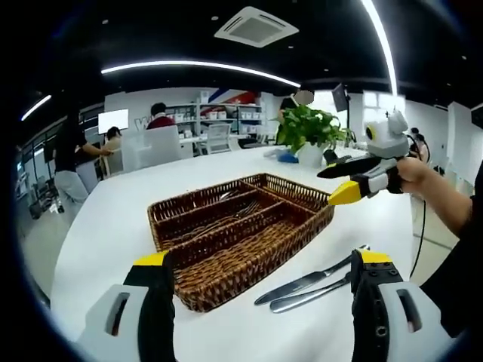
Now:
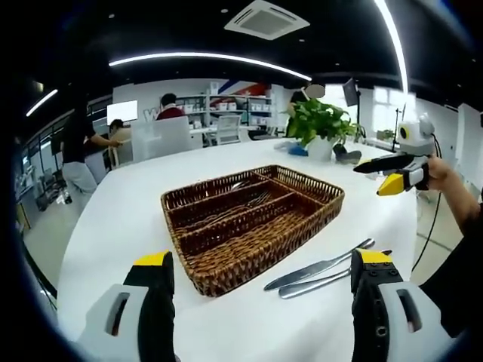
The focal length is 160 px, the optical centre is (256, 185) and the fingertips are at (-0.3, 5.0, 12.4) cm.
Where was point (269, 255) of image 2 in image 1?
[258, 268]
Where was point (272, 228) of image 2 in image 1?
[262, 240]
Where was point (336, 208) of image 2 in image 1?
[328, 216]
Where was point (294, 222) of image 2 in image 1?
[285, 231]
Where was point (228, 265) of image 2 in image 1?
[214, 281]
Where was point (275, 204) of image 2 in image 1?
[263, 214]
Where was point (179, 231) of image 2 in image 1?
[166, 244]
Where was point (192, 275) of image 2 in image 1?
[178, 291]
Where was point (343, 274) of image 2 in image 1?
[338, 284]
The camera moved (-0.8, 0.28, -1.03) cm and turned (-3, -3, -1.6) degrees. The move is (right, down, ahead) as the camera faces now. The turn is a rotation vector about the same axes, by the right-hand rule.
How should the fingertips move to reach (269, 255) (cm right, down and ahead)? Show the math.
In image 1: (258, 268)
Lens distortion: small
With the camera's turn undone = (258, 268) rotated by (3, 3, 1.6) degrees = (264, 258)
Disparity in x = 264 - 269 = -5 px, too small to triangulate
Estimated depth ≈ 20.1 cm
Right of the camera ≈ 1.7 cm
Down from the camera ≈ 9.4 cm
From the fingertips = (right, down, depth) - fingertips = (1.7, 9.4, 20.1) - (-0.3, 5.0, 12.4) = (2.0, 4.4, 7.7) cm
Between the fingers? no
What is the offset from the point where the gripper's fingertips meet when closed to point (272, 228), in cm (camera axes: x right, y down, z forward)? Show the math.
In image 1: (262, 240)
Lens distortion: small
With the camera's turn undone = (262, 240) rotated by (3, 3, 1.6) degrees = (269, 231)
Disparity in x = 269 - 272 = -3 px, too small to triangulate
Estimated depth ≈ 28.8 cm
Right of the camera ≈ 3.0 cm
Down from the camera ≈ 8.0 cm
From the fingertips = (right, down, depth) - fingertips = (3.0, 8.0, 28.8) - (-0.3, 5.0, 12.4) = (3.3, 3.0, 16.4) cm
Between the fingers? no
